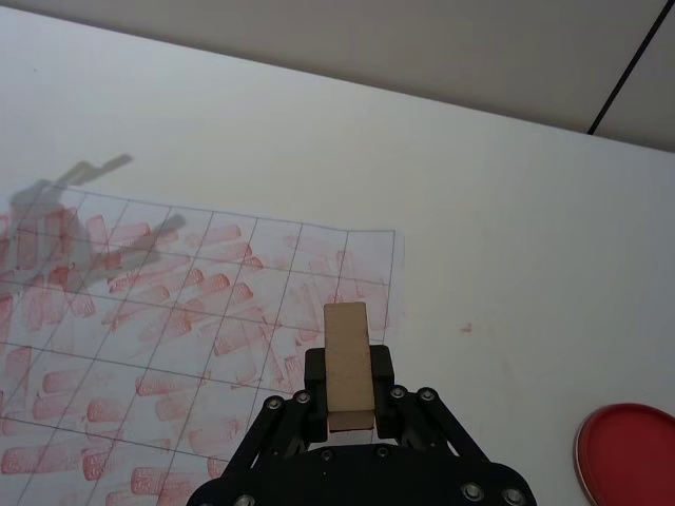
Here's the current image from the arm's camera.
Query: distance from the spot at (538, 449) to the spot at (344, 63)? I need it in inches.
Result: ~14.1 inches
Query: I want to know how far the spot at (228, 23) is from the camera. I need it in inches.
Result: ~16.1 inches
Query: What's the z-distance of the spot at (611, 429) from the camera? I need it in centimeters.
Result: ~21.6 centimeters
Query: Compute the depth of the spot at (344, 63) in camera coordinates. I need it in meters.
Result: ~0.403 meters
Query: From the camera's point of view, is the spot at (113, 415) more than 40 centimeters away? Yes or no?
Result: No
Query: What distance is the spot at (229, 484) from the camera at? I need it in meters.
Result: ~0.102 meters
